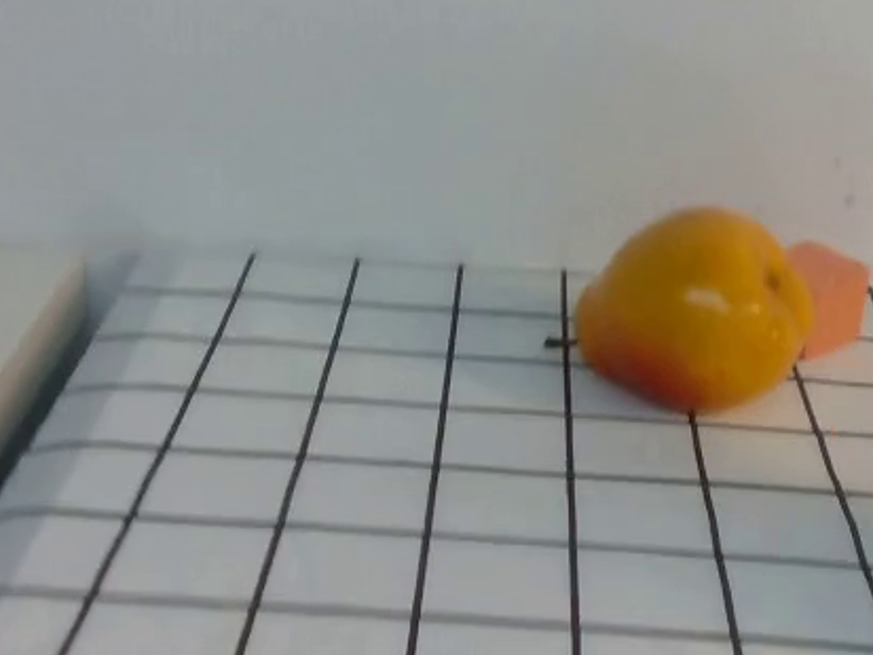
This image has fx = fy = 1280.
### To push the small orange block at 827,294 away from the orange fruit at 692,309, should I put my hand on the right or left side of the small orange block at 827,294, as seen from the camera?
left

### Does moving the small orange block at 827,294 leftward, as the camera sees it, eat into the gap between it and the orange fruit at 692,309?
yes

